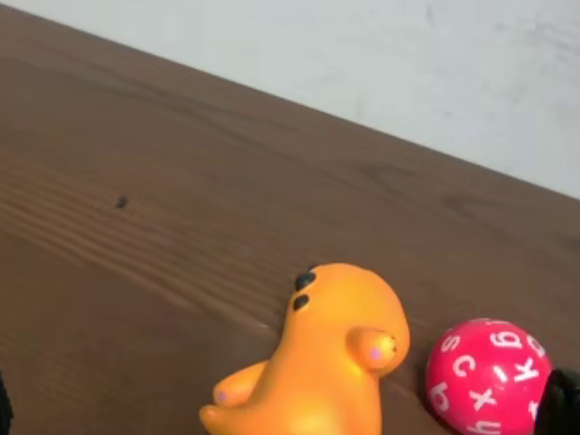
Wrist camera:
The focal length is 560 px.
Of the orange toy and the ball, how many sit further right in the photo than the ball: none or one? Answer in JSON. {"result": "none"}
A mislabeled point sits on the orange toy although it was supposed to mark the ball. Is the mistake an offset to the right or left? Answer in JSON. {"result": "left"}
